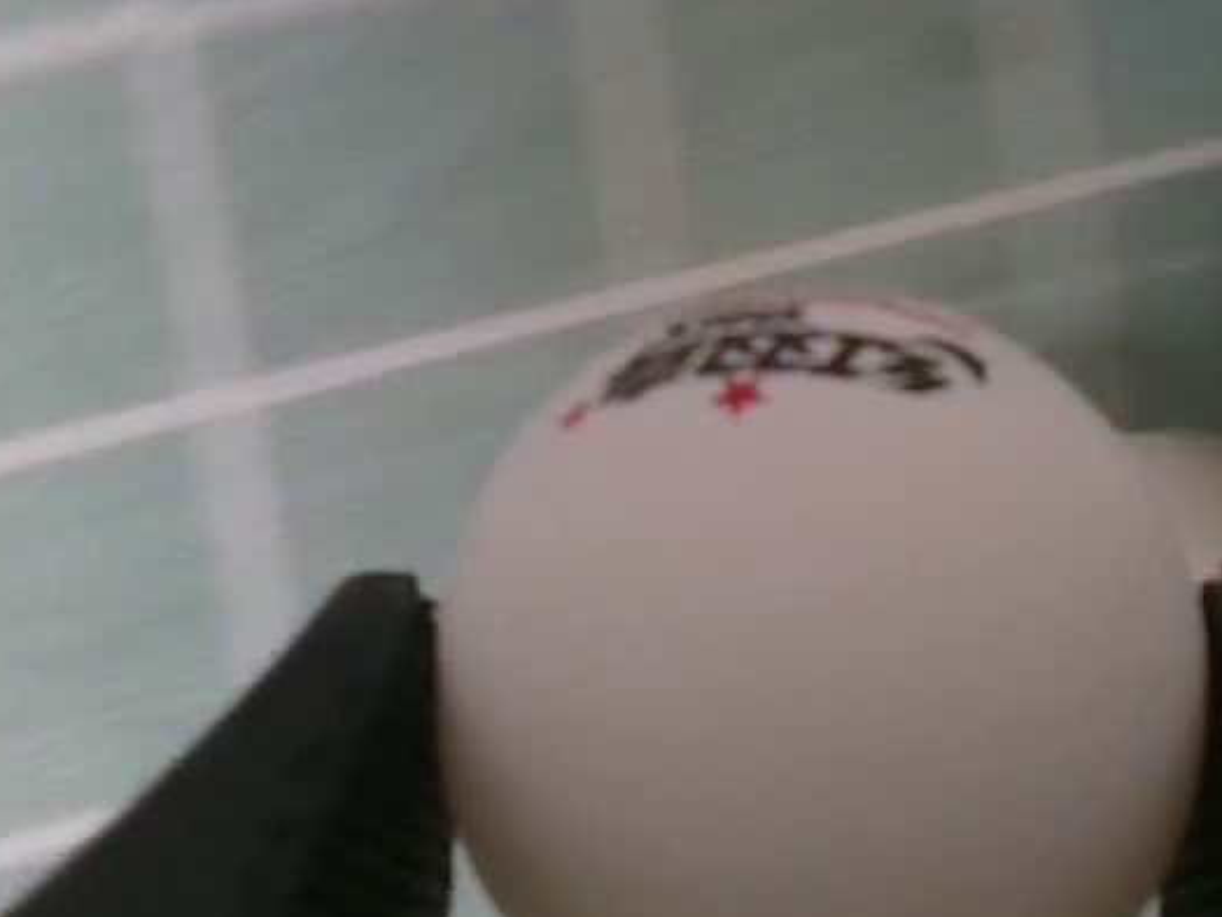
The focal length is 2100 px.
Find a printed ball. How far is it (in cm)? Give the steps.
Position in the image: (822, 607)
Endpoints: (441, 660), (1204, 660)
Apparent size = 1204 - 441 = 763 px
Real size ≈ 3.9 cm
Depth = focal length × real size / apparent size = 2100 × 3.9 / 763 = 10.7 cm
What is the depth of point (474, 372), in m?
0.219
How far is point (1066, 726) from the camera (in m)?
0.101
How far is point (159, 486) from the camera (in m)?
0.212
